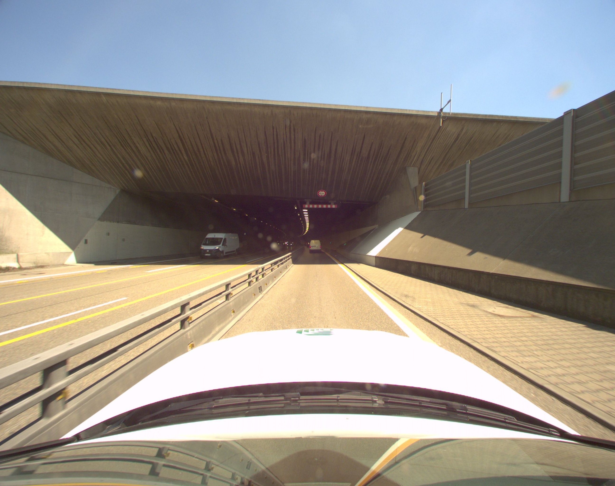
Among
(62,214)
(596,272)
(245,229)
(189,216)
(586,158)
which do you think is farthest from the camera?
(245,229)

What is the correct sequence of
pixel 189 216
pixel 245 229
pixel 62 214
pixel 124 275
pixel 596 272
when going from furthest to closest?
1. pixel 245 229
2. pixel 189 216
3. pixel 62 214
4. pixel 124 275
5. pixel 596 272

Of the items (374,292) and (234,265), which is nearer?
(374,292)

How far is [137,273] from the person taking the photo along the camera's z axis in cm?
1193

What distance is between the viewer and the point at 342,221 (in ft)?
120

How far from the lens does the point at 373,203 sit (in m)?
20.6

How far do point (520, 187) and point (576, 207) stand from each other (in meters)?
2.24

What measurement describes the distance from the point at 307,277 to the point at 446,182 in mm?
9150

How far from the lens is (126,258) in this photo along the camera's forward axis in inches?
775

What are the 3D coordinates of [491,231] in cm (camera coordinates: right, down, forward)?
(627, -34, 802)

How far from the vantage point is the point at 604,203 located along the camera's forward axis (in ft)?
18.8

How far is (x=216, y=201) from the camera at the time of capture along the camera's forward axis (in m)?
21.3

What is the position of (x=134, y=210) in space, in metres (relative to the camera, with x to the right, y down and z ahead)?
(-15.71, -2.72, 20.36)

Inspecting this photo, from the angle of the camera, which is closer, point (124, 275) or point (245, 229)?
point (124, 275)

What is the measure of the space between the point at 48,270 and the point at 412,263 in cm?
1960

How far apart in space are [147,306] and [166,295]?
1.30 m

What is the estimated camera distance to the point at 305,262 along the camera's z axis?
17813 mm

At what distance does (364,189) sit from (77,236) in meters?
20.8

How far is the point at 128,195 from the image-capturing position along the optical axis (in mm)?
19750

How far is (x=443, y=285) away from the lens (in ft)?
26.7

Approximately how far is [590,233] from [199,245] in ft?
115

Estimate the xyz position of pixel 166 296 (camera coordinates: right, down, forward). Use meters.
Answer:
(-4.30, 1.60, 6.80)

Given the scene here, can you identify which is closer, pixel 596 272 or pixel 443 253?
pixel 596 272
